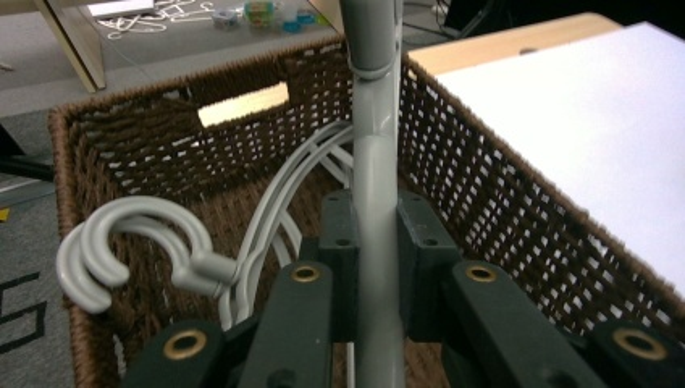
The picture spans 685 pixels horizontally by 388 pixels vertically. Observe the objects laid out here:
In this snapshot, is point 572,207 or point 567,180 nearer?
point 572,207

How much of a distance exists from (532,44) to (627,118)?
214 mm

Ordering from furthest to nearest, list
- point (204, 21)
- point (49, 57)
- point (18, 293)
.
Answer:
1. point (204, 21)
2. point (49, 57)
3. point (18, 293)

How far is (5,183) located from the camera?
44.10 inches

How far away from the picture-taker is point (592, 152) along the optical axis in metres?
0.41

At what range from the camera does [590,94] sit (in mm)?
485

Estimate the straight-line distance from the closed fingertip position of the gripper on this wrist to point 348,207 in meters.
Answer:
0.02

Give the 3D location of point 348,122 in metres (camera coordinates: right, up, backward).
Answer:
(0.006, 0.075, -0.363)

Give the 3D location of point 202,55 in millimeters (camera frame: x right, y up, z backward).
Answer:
(-669, 662, -1669)

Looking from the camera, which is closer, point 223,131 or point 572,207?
point 572,207

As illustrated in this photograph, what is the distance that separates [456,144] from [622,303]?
0.472 ft

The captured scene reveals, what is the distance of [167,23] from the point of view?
6.019 feet

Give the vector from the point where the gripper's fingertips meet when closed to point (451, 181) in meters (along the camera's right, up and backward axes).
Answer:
(0.082, 0.018, -0.183)

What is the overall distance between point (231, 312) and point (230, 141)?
0.546 feet

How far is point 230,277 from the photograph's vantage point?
20.1 centimetres

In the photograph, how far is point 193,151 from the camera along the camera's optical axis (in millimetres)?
301

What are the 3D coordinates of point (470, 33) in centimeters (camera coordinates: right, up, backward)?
(56.1, 70.5, -152.6)

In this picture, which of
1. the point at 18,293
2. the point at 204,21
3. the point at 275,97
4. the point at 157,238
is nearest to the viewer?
the point at 157,238

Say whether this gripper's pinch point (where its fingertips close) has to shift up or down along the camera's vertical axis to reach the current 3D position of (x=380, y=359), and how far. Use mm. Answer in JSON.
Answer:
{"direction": "down", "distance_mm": 33}

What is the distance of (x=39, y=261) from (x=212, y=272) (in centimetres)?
116.4

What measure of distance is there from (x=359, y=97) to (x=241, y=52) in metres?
1.78

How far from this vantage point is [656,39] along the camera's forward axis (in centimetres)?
58.9

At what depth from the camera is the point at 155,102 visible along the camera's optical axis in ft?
0.85

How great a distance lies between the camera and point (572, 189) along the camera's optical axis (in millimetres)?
375

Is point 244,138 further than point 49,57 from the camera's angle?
No

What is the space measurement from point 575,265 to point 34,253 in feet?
4.39

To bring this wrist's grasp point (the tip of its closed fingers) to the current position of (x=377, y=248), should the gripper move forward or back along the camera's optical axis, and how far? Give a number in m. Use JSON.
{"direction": "back", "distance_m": 0.019}
